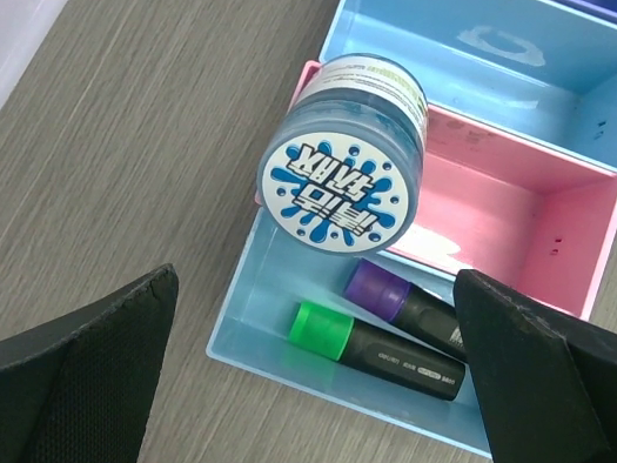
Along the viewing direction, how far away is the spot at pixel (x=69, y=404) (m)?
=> 0.089 meters
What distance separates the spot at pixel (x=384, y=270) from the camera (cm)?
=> 26.8 centimeters
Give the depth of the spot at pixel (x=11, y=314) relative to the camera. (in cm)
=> 28.7 centimeters
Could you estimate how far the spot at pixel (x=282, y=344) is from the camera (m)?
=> 0.270 meters
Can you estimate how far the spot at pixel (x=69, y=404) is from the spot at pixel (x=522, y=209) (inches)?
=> 10.6 inches
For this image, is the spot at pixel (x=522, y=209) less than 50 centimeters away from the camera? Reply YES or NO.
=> YES
